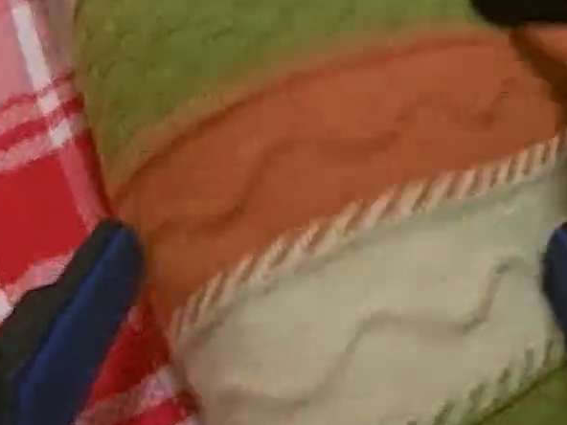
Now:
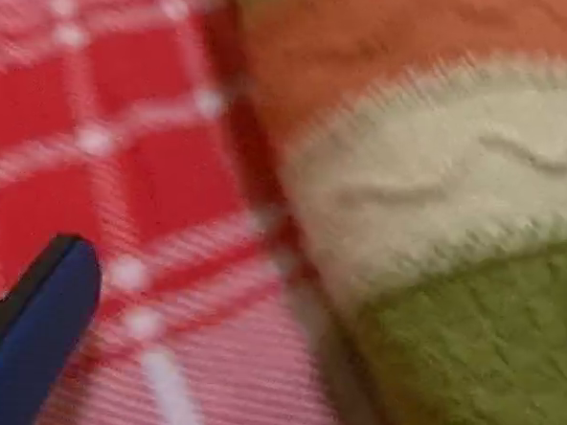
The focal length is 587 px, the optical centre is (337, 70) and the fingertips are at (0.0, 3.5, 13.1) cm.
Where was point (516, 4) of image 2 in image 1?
[405, 111]
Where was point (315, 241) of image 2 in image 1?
out of view
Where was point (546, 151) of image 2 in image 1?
[455, 306]
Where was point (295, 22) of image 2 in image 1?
[155, 184]
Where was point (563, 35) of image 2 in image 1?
[467, 138]
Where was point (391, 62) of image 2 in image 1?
[252, 234]
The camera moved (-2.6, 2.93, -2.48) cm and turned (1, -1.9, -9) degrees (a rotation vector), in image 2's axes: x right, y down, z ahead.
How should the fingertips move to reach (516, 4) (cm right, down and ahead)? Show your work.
Same point in image 1: (405, 111)
Lens distortion: small
With the camera's turn undone = (405, 111) rotated by (-1, 1.9, 9) degrees = (417, 133)
Parallax in y = 133 - 4 = 129 px
Pixels from centre = 133 - 70 = 63 px
Depth = (focal length * move down - pixels from centre * move ahead) / parallax = (587 * 2.93 - 63 * (-2.48)) / 129 = (1719.91 - (-156.24)) / 129 = 1876.15 / 129 = 14.5 cm
Right of the camera ≈ 4.6 cm
Down from the camera ≈ -1.7 cm
From the fingertips = (right, down, depth) - fingertips = (4.6, -1.7, 14.5) - (0.0, 3.5, 13.1) = (4.6, -5.2, 1.4) cm
Between the fingers? no
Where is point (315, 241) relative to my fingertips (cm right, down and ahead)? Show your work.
Same point in image 1: out of view, so can't triangulate
Depth by eye ≈ 12.5 cm
Right of the camera ≈ -0.5 cm
Down from the camera ≈ 3.8 cm
From the fingertips = (right, down, depth) - fingertips = (-0.5, 3.8, 12.5) - (0.0, 3.5, 13.1) = (-0.5, 0.3, -0.6) cm
Between the fingers? yes
